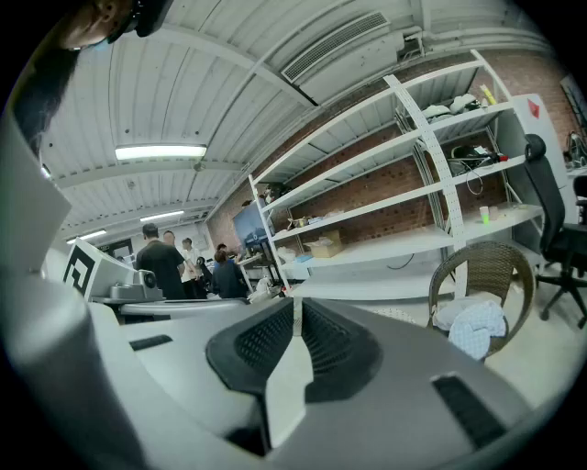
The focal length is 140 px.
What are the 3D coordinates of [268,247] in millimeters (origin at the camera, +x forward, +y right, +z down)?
(2581, -575, 295)

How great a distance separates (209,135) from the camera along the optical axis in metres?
1.731

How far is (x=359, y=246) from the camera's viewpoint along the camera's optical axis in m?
1.568

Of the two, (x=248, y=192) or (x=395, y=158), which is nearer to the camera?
(x=395, y=158)

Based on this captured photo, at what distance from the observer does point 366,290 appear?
1.344 metres

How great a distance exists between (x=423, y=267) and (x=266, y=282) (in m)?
2.327

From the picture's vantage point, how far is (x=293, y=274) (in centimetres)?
269.8

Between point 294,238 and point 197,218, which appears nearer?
point 294,238

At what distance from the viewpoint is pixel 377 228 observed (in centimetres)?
165.1

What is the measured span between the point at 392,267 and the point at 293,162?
73.04 inches

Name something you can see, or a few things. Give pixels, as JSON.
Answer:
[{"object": "checked cloth", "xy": [477, 329]}, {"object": "chair seat", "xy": [486, 266]}]

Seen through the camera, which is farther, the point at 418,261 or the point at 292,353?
the point at 418,261

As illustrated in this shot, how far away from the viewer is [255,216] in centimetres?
231.3

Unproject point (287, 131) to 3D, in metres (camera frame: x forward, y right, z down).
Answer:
(1.934, -0.178, -1.599)

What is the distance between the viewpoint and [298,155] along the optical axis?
1537 mm

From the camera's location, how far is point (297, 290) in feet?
6.363

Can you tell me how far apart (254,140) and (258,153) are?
263mm

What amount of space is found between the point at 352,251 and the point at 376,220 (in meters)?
0.551
